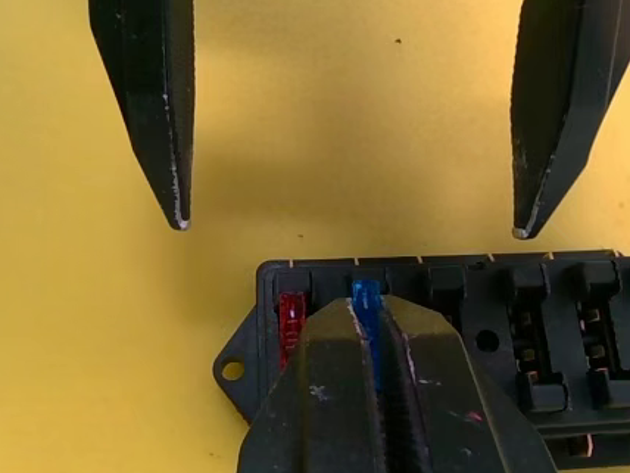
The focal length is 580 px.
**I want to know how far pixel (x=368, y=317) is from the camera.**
95 millimetres

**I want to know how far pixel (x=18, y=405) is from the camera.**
129 millimetres

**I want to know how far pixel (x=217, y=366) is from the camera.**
125 millimetres

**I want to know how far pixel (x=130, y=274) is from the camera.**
141 millimetres

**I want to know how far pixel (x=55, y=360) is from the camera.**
133 millimetres

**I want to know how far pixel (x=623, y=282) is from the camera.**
121 millimetres

